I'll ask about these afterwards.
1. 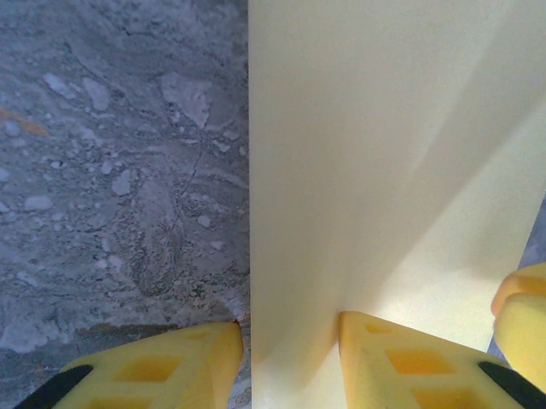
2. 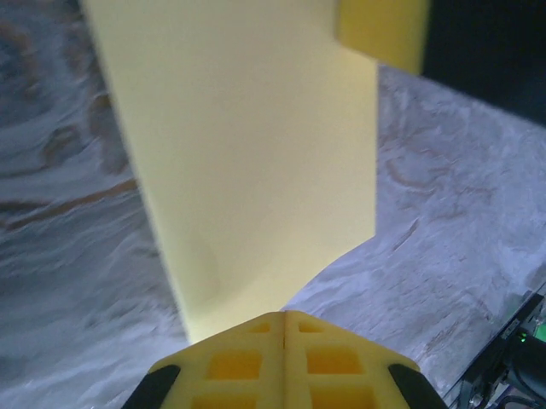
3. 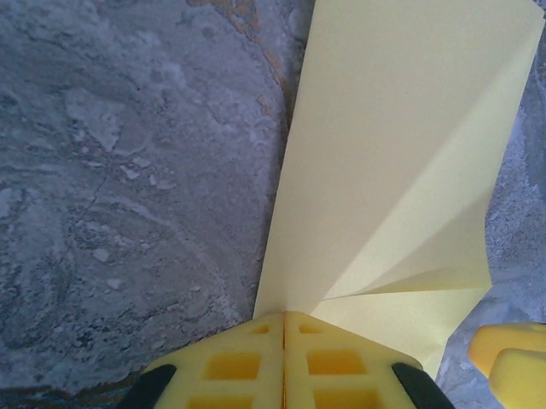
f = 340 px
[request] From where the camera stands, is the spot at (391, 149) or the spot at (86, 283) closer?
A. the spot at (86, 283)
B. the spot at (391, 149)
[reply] A. the spot at (86, 283)
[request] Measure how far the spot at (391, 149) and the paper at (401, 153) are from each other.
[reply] 0.005 m.
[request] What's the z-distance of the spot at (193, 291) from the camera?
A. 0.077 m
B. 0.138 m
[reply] A. 0.077 m
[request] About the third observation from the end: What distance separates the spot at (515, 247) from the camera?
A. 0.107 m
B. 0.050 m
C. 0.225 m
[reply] A. 0.107 m
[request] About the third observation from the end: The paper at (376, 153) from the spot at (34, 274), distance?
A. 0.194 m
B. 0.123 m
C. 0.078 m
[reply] C. 0.078 m
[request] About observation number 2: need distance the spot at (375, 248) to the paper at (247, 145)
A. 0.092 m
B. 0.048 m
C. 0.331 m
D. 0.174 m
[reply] A. 0.092 m
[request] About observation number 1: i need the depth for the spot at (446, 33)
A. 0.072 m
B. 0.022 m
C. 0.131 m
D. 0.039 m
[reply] A. 0.072 m
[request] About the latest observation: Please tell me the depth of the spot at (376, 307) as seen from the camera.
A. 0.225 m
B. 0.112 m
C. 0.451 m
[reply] B. 0.112 m
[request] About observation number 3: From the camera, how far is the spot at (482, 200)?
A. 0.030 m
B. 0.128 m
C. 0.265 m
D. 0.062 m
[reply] B. 0.128 m
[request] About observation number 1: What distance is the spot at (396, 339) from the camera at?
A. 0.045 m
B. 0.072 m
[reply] B. 0.072 m
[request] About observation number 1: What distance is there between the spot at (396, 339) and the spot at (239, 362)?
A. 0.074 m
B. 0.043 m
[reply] B. 0.043 m
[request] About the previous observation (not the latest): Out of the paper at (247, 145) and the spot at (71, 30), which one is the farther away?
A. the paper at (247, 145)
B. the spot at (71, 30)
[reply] A. the paper at (247, 145)
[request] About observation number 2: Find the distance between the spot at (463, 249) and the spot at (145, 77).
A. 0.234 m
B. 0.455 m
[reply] A. 0.234 m
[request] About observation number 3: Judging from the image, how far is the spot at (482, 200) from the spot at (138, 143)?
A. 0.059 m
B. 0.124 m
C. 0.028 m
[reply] B. 0.124 m
